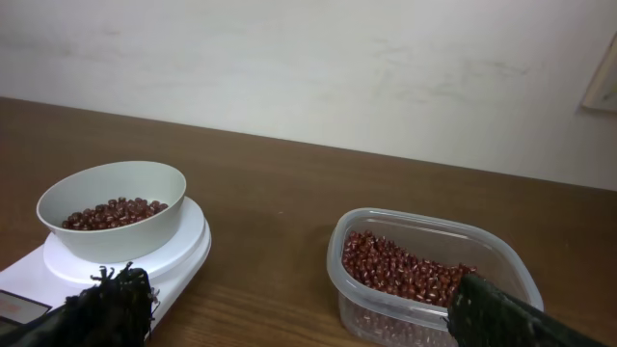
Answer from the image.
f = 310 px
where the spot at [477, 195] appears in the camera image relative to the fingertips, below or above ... Above.
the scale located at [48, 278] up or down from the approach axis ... Down.
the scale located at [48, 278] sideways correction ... 22.6 centimetres to the left.
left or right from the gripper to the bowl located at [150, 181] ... Left.
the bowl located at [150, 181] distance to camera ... 34.1 centimetres.
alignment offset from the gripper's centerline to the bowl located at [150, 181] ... 17.1 centimetres to the left, 7.9 centimetres down.
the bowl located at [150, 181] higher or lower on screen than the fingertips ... Higher.
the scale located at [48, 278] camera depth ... 27.1 centimetres.
